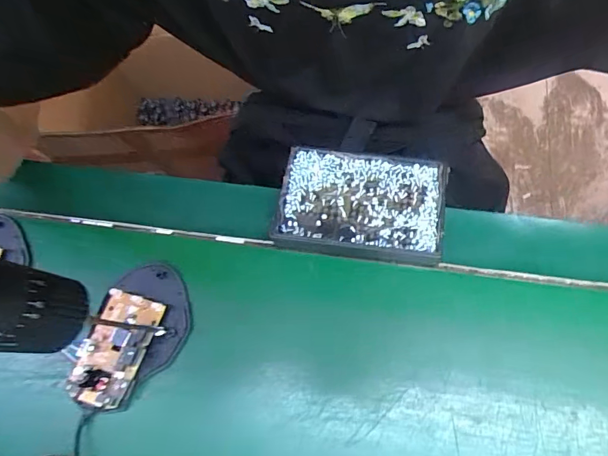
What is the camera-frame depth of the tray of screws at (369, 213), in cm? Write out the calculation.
Opposite edges: (279, 195), (443, 215)
Physical size parallel to the image plane: about 14.3 cm
Apparent size = sqrt((443 - 279)^2 + (215 - 195)^2) = 165 px
Focal length: about 430 px
Depth = focal length * physical size / apparent size = 430 * 14.3 / 165 = 37.3 cm
